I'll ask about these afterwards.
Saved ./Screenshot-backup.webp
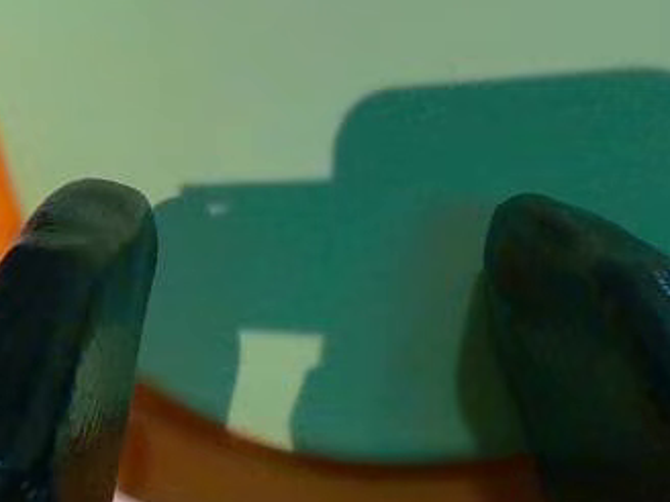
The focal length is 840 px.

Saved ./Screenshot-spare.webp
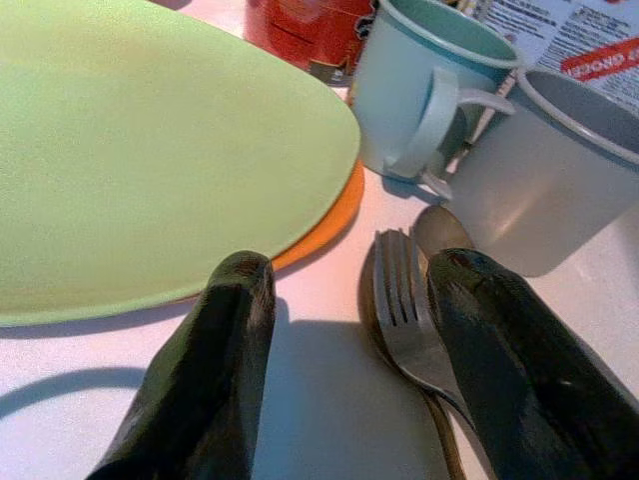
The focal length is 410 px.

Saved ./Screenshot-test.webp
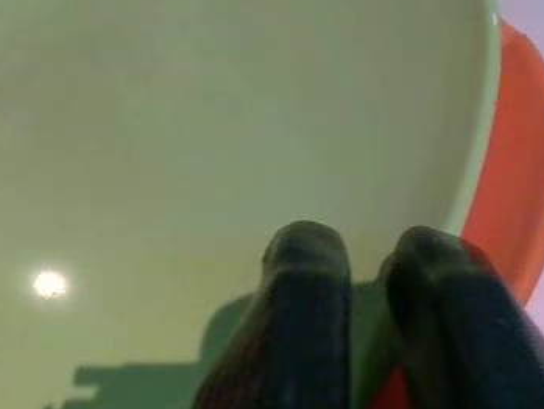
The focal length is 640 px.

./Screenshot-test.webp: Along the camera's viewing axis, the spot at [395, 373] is 95 mm out.
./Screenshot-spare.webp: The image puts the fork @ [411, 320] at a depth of 153 mm.
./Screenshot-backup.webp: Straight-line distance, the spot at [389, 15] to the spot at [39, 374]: 79 mm.
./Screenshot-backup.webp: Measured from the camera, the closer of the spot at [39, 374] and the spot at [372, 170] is the spot at [39, 374].
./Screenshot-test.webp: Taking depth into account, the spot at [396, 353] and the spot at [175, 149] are 86 mm apart.
